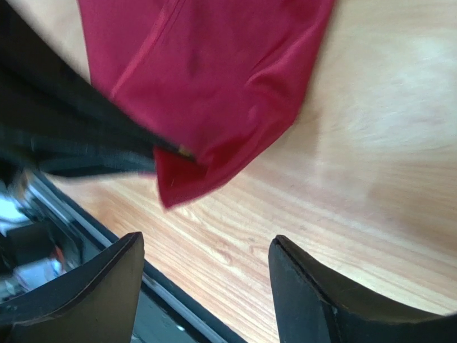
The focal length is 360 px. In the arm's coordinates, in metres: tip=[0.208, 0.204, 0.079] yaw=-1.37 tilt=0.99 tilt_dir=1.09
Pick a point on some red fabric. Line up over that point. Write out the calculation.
Red fabric: at (203, 62)
Spot straight below the gripper: (303, 206)
Gap right in the picture ~ -0.077 m
Gap up in the picture ~ 0.074 m
Picture right, in the arm's axes = (cos(yaw), sin(yaw)) = (cos(-1.37), sin(-1.37)) = (0.199, -0.980)
Picture up, in the arm's axes = (-sin(yaw), cos(yaw)) = (0.980, 0.199)
Move = gap right * picture right + gap up * picture up = -0.077 * (0.199, -0.980) + 0.074 * (0.980, 0.199) = (0.057, 0.090) m
New position = tip + move = (0.208, 0.204) + (0.057, 0.090) = (0.265, 0.294) m
Distance to move = sqrt(0.057**2 + 0.090**2) = 0.107 m
Lined up before the move (within 0.02 m)? 0.107 >= 0.02, so no
